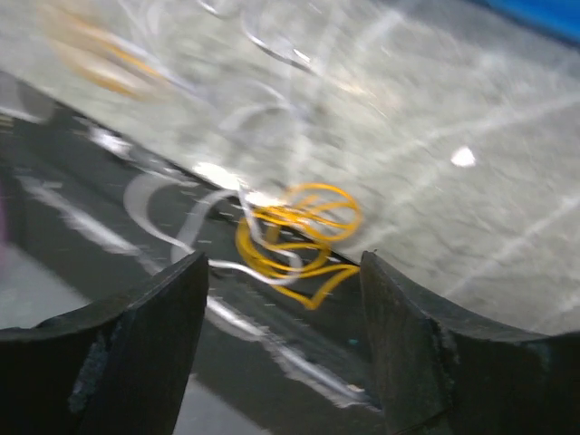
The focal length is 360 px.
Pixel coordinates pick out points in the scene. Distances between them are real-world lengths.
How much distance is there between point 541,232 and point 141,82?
0.824 feet

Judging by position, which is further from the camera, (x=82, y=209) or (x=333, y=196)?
(x=82, y=209)

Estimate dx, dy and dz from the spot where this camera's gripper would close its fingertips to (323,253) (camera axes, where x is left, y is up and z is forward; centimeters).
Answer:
(-2.0, -0.3, 5.1)

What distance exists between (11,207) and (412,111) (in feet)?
1.000

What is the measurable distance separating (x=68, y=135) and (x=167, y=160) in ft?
0.301

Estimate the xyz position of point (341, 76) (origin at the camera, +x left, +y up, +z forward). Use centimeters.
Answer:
(-2.4, 7.6, 19.4)

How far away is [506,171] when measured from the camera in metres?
0.170

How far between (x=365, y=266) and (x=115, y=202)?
0.191 metres

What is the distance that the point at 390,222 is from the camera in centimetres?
18.8

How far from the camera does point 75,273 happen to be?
0.847 ft

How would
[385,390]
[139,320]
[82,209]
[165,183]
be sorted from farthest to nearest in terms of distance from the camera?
[82,209]
[165,183]
[385,390]
[139,320]

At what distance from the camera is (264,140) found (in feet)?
0.691

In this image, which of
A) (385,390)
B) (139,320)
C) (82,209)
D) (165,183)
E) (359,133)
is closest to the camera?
(139,320)

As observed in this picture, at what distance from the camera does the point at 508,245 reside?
17.1 centimetres

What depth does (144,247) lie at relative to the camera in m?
0.239

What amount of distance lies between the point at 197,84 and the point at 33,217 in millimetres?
169

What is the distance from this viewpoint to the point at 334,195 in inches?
7.78

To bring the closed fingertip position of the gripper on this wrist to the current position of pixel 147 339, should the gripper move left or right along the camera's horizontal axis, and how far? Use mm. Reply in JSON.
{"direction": "left", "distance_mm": 32}

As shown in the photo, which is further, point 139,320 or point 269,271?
point 269,271

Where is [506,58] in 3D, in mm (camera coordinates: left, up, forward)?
(-100, 75, 168)

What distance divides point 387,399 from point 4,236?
31.9 centimetres

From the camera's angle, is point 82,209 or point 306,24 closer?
point 306,24

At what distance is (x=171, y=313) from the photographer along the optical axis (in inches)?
4.09

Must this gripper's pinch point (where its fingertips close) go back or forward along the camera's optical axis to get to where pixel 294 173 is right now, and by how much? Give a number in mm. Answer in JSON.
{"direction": "forward", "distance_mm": 56}

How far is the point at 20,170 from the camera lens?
27.6cm

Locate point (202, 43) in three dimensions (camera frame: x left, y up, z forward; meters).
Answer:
(0.059, 0.108, 0.222)

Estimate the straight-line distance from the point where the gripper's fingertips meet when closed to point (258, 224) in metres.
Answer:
0.067
